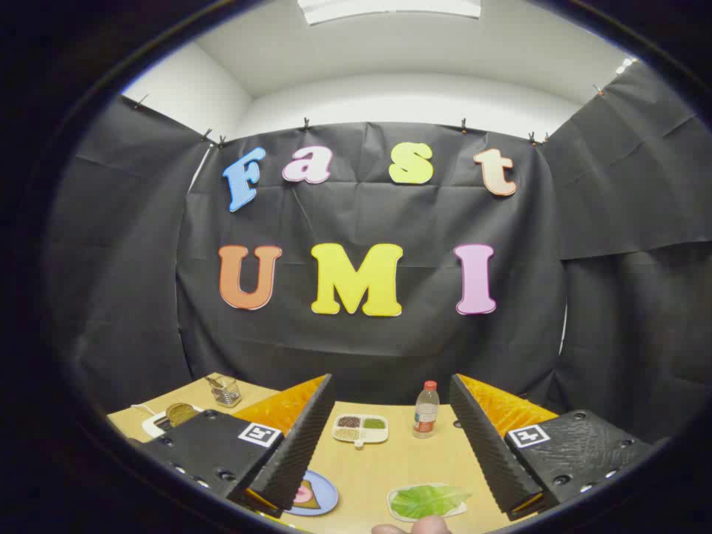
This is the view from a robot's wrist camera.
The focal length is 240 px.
Input: Roughly how much farther back than the red cap at 431,386 is the point at 327,271, in meters? Just the number.
Output: 0.452
Input: How far back from the lens is the divided dish at 360,429, in meters? Just the number.
Output: 0.543
Input: Range to the point at 506,280, in meters? Just the number.
Output: 0.809
Input: closer to camera: the point at 467,294 or the point at 323,132?
Output: point at 467,294
Input: Measure the red cap at 431,386 to the point at 506,280, straight line. (Unit: meters) Just the number.
Output: 0.591
Input: Is it more than 2 meters from the camera to the point at 312,149? Return a boolean.
Output: False
Input: Estimate the camera's range to the point at 480,322. (Unit: meters) Just the number.
Output: 0.820
Input: I'd like the distance from the camera to the point at 561,142. (Unit: meters) Just the number.
Output: 0.627
